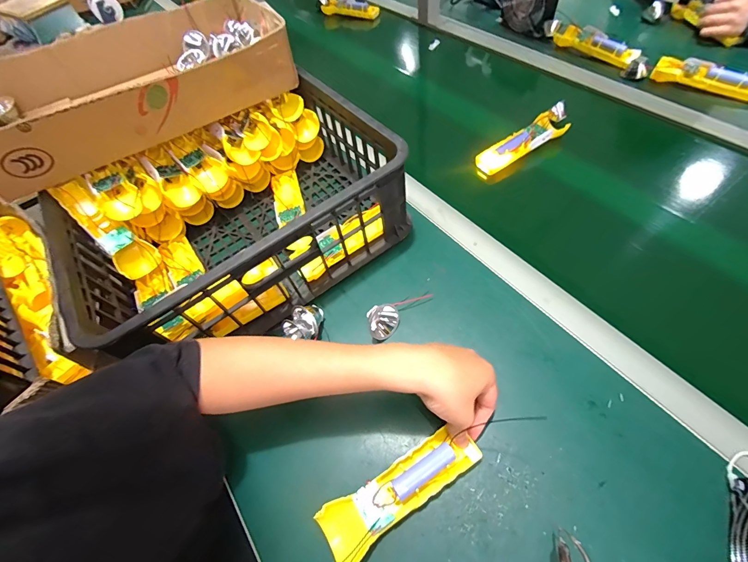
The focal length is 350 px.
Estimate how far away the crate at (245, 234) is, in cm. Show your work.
Edge pixels: (57, 308), (405, 143)
Actual span ≈ 54.3 cm
Span in pixels = sqrt((405 - 57)^2 + (308 - 143)^2) = 385 px
Distance from the camera = focal length * actual span / span in pixels = 350 * 54.3 / 385 = 49.4 cm
